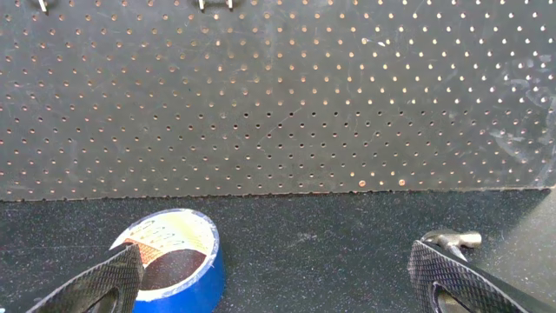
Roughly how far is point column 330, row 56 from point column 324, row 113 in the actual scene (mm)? 62 millimeters
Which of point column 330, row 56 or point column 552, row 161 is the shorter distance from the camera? point column 330, row 56
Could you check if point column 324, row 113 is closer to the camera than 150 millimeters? no
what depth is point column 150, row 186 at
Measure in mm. 357 millimeters
